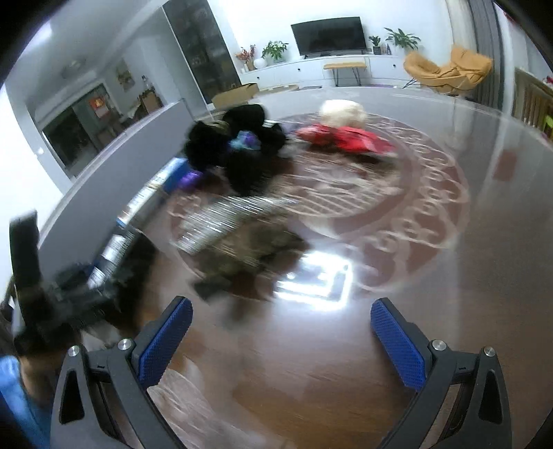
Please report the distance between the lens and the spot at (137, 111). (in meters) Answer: 2.655m.
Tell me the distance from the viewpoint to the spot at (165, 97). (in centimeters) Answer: 293.9cm.
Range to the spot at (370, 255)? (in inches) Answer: 5.3in.
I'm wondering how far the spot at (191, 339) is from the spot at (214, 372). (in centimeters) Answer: 3.2cm.
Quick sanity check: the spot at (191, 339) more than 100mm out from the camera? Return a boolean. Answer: True
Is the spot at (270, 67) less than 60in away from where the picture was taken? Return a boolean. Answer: False
